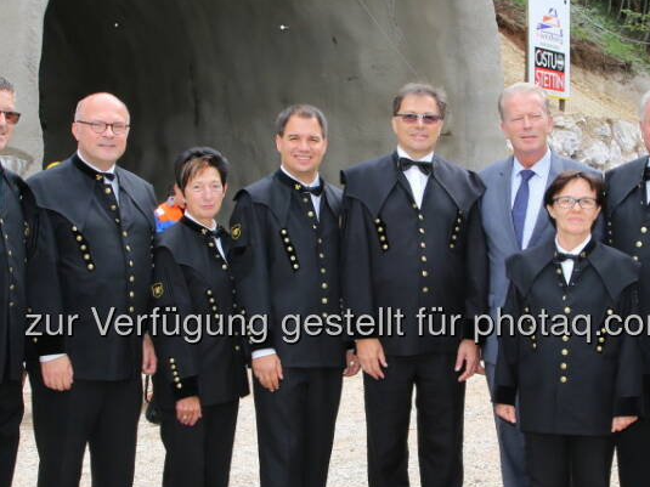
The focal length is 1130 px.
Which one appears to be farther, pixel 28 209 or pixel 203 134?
pixel 203 134

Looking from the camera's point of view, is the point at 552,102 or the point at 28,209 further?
the point at 552,102

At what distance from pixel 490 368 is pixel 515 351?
328mm

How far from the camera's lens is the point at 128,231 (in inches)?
174

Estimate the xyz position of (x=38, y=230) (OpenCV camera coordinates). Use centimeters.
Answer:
(-107, -5, 427)

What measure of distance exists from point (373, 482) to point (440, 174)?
1.30m

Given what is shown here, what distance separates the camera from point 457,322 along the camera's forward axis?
464 centimetres

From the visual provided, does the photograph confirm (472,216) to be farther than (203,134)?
No

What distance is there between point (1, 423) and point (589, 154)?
13027mm

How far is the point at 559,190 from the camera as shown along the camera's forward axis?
4.18 metres

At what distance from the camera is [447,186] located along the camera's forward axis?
4.70 metres

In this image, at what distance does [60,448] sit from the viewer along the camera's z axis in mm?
4275

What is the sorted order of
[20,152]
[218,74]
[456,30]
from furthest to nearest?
[218,74] > [456,30] > [20,152]

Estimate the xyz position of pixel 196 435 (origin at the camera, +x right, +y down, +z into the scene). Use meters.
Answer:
(-0.50, 0.74, 4.42)

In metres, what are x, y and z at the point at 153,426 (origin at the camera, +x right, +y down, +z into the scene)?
(-1.15, 1.24, 7.70)

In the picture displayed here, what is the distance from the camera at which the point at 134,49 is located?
48.8 ft

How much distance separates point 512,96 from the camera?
4.79m

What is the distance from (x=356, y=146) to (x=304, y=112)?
757 cm

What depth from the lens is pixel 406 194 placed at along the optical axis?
184 inches

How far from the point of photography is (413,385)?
474 centimetres

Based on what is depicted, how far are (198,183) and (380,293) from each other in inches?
34.6

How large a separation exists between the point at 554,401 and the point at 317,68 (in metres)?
8.66

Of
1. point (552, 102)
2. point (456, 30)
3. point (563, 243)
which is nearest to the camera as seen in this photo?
point (563, 243)
